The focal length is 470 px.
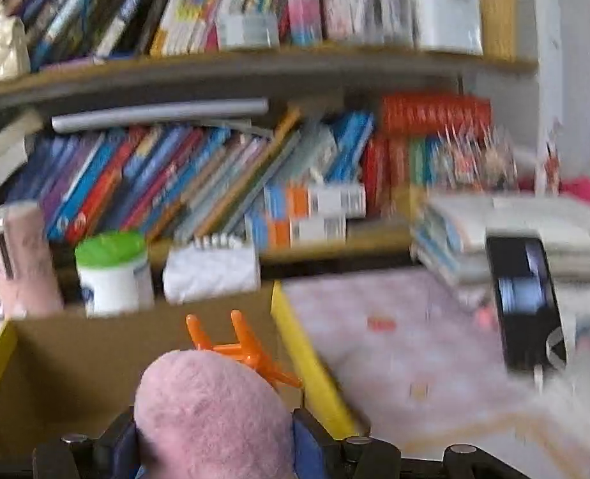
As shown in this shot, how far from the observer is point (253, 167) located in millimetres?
712

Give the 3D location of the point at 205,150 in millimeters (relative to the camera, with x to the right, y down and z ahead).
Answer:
(-130, -134, 696)

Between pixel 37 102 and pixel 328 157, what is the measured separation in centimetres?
45.8

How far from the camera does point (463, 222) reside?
1.845ft

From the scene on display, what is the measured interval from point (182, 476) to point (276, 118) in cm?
67.7

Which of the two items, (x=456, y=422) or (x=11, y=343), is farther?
(x=456, y=422)

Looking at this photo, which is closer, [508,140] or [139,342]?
[139,342]

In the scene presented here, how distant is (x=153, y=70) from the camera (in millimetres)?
607

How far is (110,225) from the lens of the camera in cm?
69.3

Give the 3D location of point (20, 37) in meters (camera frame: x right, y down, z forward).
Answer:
(-0.349, -0.287, 0.523)

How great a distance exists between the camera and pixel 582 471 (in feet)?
1.074

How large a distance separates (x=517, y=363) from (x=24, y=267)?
1.896 ft

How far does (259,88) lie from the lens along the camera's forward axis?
2.414 feet

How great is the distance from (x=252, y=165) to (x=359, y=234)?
19.5cm

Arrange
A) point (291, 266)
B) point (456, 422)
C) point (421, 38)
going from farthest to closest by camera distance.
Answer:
point (291, 266)
point (421, 38)
point (456, 422)

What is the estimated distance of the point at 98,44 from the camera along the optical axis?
24.03 inches

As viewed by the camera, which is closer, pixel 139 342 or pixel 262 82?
pixel 139 342

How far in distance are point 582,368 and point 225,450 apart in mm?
492

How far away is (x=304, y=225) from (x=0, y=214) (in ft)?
1.390

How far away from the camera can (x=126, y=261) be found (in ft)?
1.789

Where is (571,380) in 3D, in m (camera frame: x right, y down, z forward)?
(0.298, 0.134, 0.428)

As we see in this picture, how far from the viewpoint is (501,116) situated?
2.648 ft

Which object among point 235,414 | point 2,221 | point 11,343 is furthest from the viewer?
point 2,221
